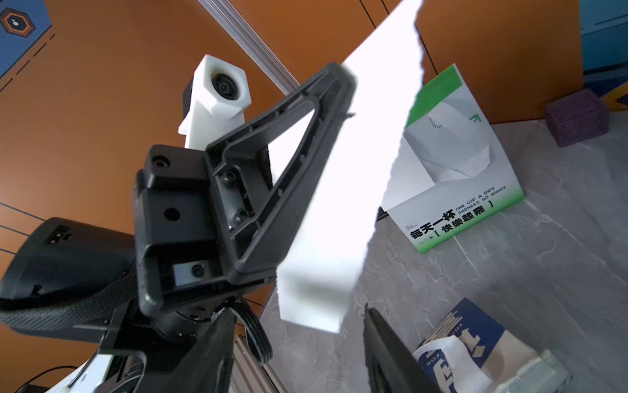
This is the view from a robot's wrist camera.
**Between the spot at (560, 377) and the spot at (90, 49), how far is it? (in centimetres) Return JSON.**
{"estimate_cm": 82.8}

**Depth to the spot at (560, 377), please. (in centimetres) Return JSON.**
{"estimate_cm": 18.4}

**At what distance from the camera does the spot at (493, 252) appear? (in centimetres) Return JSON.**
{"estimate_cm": 43.4}

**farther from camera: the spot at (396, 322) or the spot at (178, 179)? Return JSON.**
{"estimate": "spot at (396, 322)"}

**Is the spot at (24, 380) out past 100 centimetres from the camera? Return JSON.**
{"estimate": false}

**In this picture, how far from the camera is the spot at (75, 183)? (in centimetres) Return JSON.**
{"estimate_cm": 47.5}

